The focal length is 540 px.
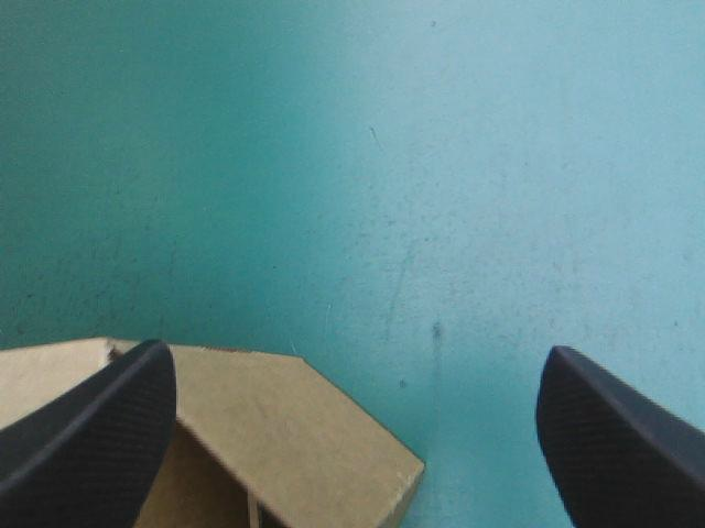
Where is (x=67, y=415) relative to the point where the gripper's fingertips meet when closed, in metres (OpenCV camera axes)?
(-0.046, -0.004, -0.036)

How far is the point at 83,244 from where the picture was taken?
41.6cm

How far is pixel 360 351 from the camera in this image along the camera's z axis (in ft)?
1.14

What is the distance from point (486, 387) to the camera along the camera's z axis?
1.064 feet

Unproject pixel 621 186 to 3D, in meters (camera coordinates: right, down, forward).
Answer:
(0.164, -0.031, 0.332)

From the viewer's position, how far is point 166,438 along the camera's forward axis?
0.12 metres

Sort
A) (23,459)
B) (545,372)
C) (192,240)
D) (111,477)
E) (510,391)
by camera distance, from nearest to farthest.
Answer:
(23,459)
(111,477)
(545,372)
(510,391)
(192,240)

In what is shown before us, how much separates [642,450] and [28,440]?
9.1 centimetres

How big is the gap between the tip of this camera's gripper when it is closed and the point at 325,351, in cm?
23.5

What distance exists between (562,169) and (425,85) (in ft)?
0.36

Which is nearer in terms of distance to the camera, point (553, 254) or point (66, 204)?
point (553, 254)

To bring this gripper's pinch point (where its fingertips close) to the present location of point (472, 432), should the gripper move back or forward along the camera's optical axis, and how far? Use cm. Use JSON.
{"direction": "forward", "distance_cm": 19.8}

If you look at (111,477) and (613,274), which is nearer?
(111,477)

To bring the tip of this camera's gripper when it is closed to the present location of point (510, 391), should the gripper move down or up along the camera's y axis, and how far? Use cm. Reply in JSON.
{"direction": "down", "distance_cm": 5.8}

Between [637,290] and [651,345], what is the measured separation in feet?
0.10

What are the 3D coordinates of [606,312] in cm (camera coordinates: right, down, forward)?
(14.8, 4.3, 31.8)

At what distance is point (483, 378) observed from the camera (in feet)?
1.07

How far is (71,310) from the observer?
40.5cm

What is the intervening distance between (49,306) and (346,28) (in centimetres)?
30.4

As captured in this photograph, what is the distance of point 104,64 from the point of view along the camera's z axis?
0.45 meters

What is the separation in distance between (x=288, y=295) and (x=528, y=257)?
0.16 metres

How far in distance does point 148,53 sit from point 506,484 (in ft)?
1.33

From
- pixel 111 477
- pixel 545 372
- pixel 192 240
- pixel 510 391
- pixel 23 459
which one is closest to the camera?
pixel 23 459

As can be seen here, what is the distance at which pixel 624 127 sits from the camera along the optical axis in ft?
1.11

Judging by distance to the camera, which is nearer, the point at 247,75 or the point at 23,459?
the point at 23,459

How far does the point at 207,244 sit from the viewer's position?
1.284ft

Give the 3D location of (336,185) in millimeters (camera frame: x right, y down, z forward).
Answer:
(-10, -37, 378)
